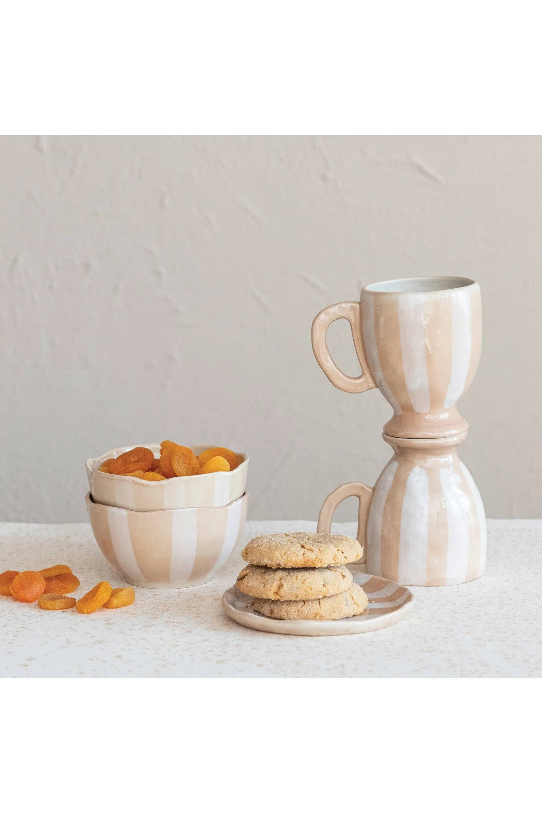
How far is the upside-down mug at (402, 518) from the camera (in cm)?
127.9
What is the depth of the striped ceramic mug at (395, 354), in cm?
126.7
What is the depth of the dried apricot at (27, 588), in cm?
125.8
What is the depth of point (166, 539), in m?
1.254
